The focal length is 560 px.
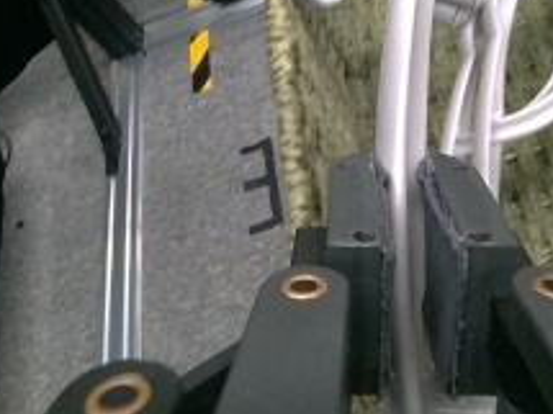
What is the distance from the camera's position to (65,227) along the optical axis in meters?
1.201

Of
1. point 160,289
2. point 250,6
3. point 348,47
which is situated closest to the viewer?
point 348,47

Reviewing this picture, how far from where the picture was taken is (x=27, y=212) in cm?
126.5

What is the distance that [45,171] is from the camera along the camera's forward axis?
1305mm

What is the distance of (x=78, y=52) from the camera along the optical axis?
3.909ft

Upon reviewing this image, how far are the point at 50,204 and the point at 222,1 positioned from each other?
0.592 metres

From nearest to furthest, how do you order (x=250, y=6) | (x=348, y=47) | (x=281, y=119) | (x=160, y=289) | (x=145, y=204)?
(x=281, y=119), (x=348, y=47), (x=160, y=289), (x=145, y=204), (x=250, y=6)

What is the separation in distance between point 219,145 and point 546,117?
0.970 m

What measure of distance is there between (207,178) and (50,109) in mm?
523

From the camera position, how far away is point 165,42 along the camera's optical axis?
1.340 metres

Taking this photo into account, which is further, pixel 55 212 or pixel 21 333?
pixel 55 212

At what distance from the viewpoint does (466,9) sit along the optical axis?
8.14 inches

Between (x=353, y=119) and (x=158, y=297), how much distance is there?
844 mm

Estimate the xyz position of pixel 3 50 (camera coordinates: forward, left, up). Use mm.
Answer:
(1224, 568, 333)

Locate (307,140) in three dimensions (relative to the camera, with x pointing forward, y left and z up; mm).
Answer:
(150, -9, 18)

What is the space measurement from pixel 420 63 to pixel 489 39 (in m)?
0.117

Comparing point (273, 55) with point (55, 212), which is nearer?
point (273, 55)

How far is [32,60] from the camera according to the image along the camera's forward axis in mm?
1418

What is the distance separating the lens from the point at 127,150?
48.57 inches

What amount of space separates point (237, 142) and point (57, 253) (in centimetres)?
42.2

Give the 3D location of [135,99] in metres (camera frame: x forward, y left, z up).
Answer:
(1.296, 0.316, 0.247)

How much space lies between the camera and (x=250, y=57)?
1210mm
